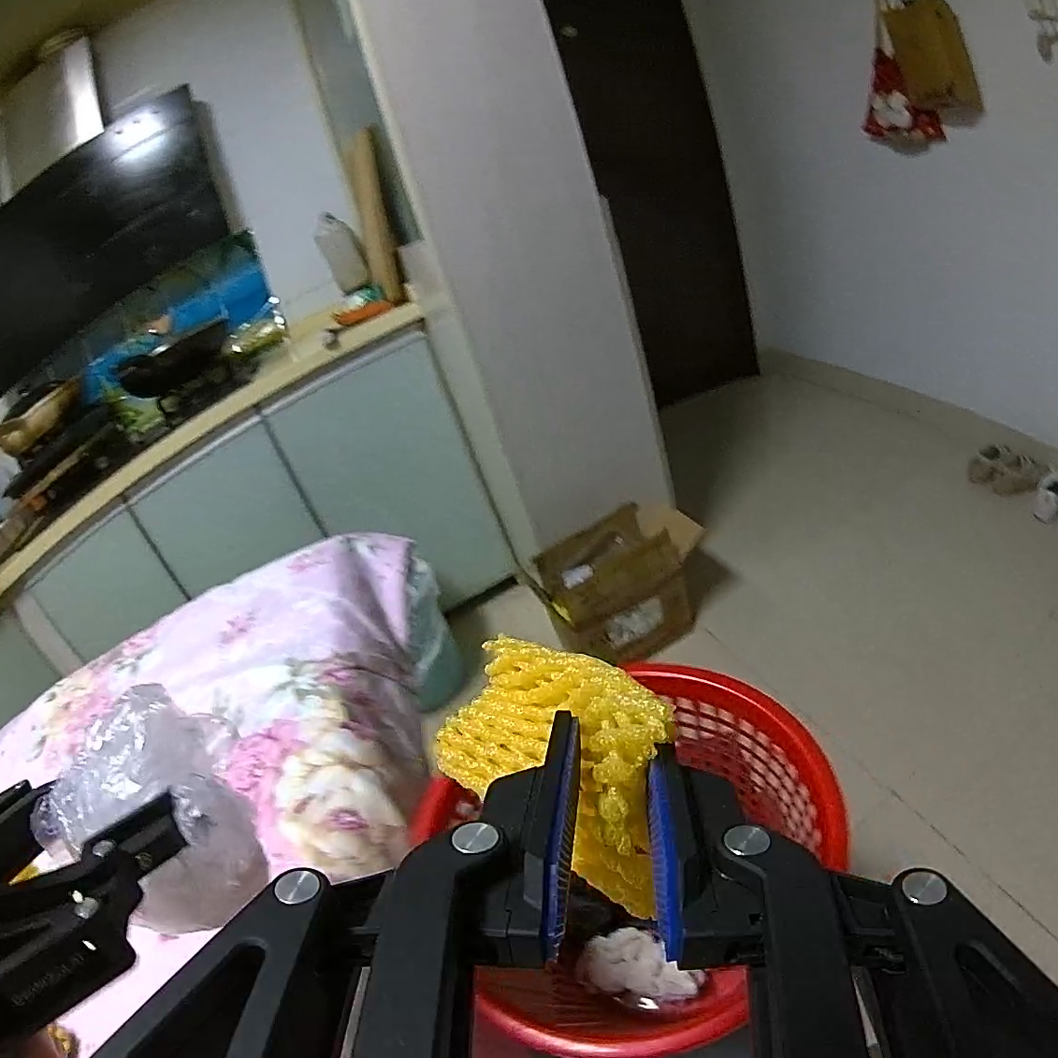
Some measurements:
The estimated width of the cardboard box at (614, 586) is 0.32 m.
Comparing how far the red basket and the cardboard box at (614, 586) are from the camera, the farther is the cardboard box.
